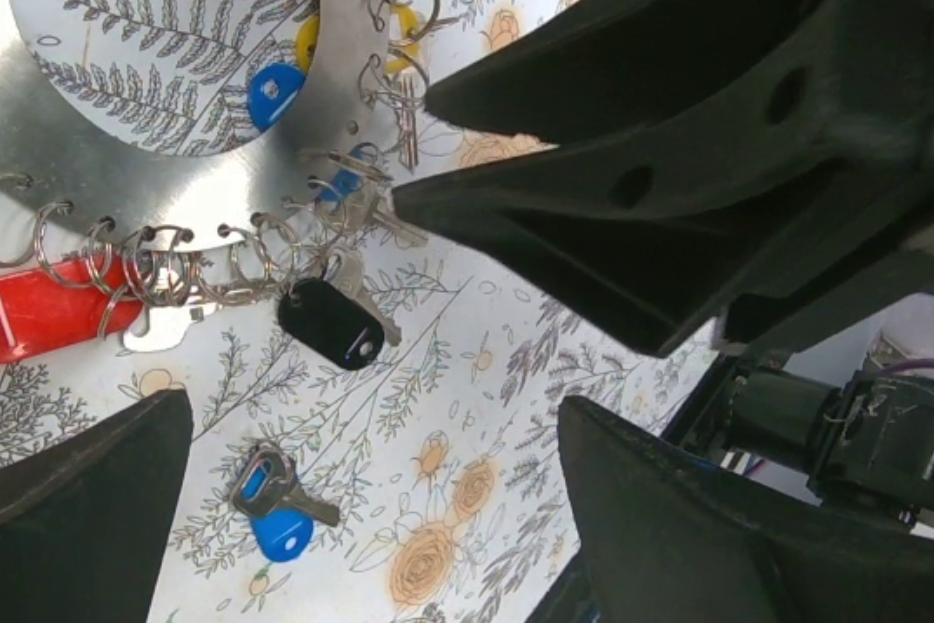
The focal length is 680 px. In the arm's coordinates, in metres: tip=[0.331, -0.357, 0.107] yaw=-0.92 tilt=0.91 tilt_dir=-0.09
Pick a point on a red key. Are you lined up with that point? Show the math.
Red key: at (11, 319)
Where the gripper would land if lowered vertically: (195, 331)
Error right in the picture: about -0.052 m
Error up in the picture: about 0.013 m
Picture right, in the arm's axes = (cos(yaw), sin(yaw)) = (cos(-0.92), sin(-0.92)) = (0.606, -0.796)
Picture up, in the arm's axes = (-sin(yaw), cos(yaw)) = (0.796, 0.606)
Move = error right * picture right + error up * picture up = -0.052 * (0.606, -0.796) + 0.013 * (0.796, 0.606) = (-0.021, 0.049) m
New position = tip + move = (0.331, -0.357) + (-0.021, 0.049) = (0.310, -0.308) m
Distance to move = sqrt((-0.021)^2 + 0.049^2) = 0.053 m
Lined up (within 0.02 m)? 0.053 >= 0.02, so no
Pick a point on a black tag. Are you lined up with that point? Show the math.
Black tag: at (319, 315)
Where the gripper would land if lowered vertically: (195, 331)
Error right in the picture: about 0.044 m
Error up in the picture: about -0.001 m
Picture right, in the arm's axes = (cos(yaw), sin(yaw)) = (cos(-0.92), sin(-0.92)) = (0.606, -0.796)
Picture up, in the arm's axes = (-sin(yaw), cos(yaw)) = (0.796, 0.606)
Move = error right * picture right + error up * picture up = 0.044 * (0.606, -0.796) + (-0.001) * (0.796, 0.606) = (0.026, -0.036) m
New position = tip + move = (0.331, -0.357) + (0.026, -0.036) = (0.357, -0.393) m
Distance to move = sqrt(0.026^2 + (-0.036)^2) = 0.044 m
Lined up (within 0.02 m)? 0.044 >= 0.02, so no
